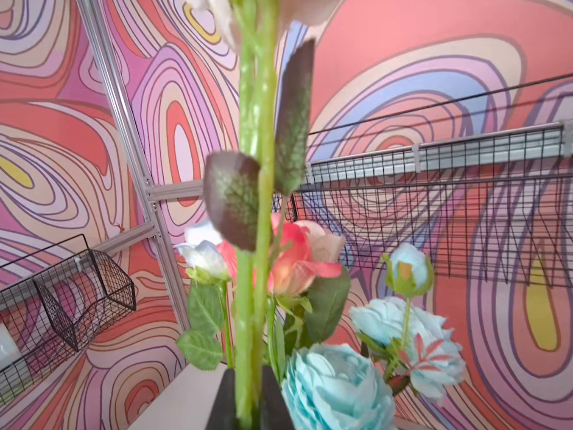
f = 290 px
Estimate the distance that separates the spot at pixel (x=151, y=307) and the spot at pixel (x=179, y=415). Give it in meters. Answer: 0.259
How far from the camera would you say the spot at pixel (x=303, y=311) is, in meters? Answer: 0.223
Which one is farther, camera-wise: the spot at pixel (x=145, y=15) or the spot at pixel (x=554, y=14)? Answer: spot at pixel (x=145, y=15)
Range to the spot at pixel (x=179, y=415), in meters? Answer: 0.614
is the camera less than 1 m away from the spot at pixel (x=158, y=328)
(Y/N) Answer: Y
Can you estimate how far the spot at pixel (x=554, y=14) is from the spot at pixel (x=145, y=15), in meters? Answer: 0.653
What's the z-distance of the spot at pixel (x=333, y=388) from the camera, in meters? Answer: 0.162
How far back from the lens is the spot at pixel (x=151, y=307), in meters? Answer: 0.734
